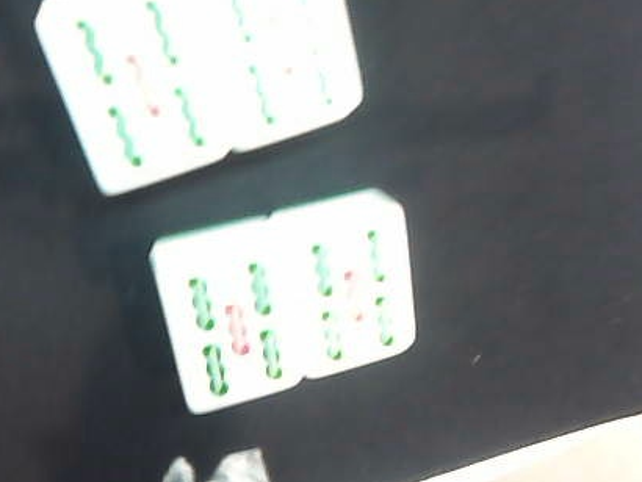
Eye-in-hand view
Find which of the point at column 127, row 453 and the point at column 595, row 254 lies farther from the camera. point at column 595, row 254
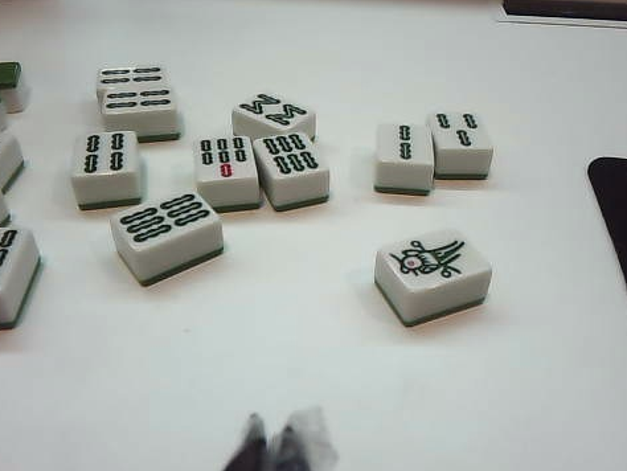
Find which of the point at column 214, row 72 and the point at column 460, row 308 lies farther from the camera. point at column 214, row 72
